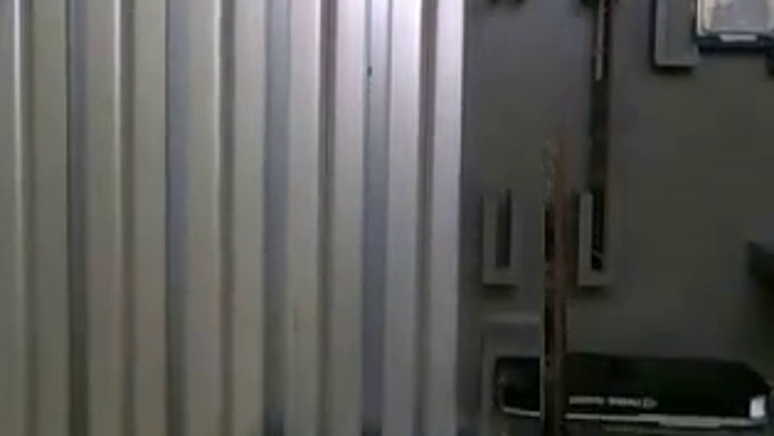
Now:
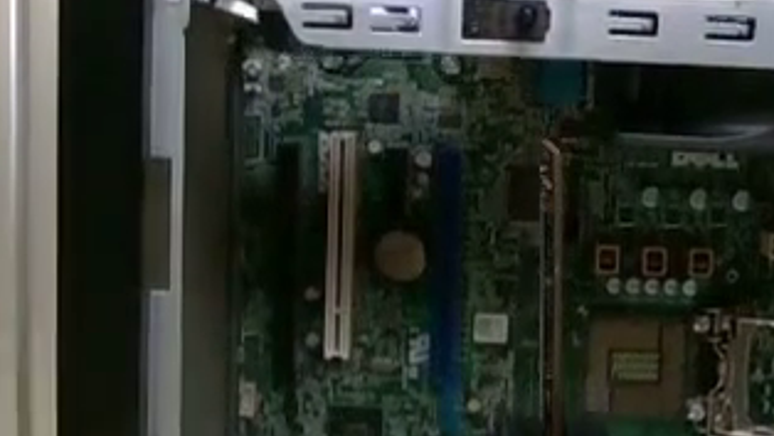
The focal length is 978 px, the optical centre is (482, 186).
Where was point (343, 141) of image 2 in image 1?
out of view
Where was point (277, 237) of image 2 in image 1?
out of view
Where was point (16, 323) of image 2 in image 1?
out of view
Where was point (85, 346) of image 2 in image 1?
out of view
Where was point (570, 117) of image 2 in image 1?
out of view
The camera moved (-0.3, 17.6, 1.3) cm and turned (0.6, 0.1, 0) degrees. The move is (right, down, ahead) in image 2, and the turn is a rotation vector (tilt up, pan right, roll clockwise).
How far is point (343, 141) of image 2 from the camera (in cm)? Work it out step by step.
Same point in image 1: out of view, so can't triangulate
Depth ~ 37.4 cm
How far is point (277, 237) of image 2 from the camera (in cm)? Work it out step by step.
Same point in image 1: out of view, so can't triangulate
Depth ~ 37.8 cm
